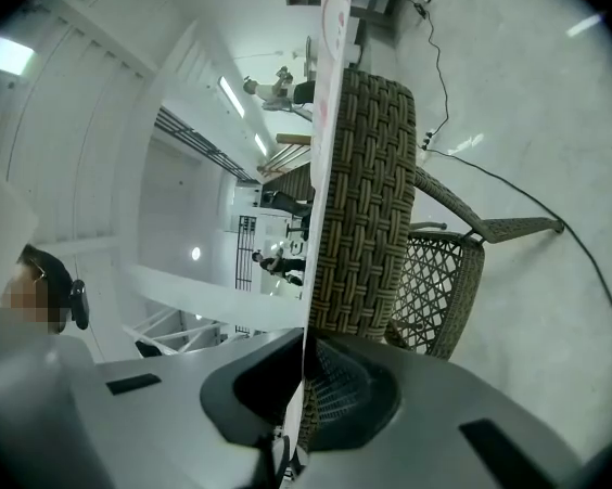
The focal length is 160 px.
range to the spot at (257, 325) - 1.20 m
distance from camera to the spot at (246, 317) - 1.23 m
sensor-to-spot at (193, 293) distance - 1.28 m
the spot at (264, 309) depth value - 1.27 m
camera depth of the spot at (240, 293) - 1.32 m
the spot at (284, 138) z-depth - 2.64 m
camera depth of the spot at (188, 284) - 1.32 m
